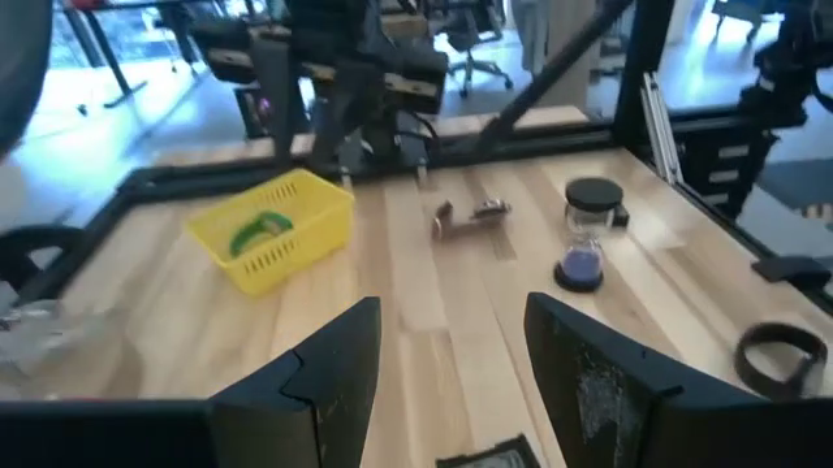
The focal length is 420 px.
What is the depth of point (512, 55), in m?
3.570
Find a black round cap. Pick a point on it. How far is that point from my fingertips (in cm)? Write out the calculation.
Where the fingertips would meet: pixel (458, 311), depth ≈ 11.0 cm
Black round cap: pixel (594, 194), depth ≈ 34.8 cm
Ahead = object depth - fingertip depth = 34.8 - 11.0 = 23.8 cm
Right of the fingertips ≈ 13.5 cm
Down from the fingertips ≈ -5.5 cm
Distance = √(ahead² + right² + down²) = √(23.8² + 13.5² + (-5.5)²) = 27.9 cm
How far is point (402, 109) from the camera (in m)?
0.334
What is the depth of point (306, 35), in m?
0.291
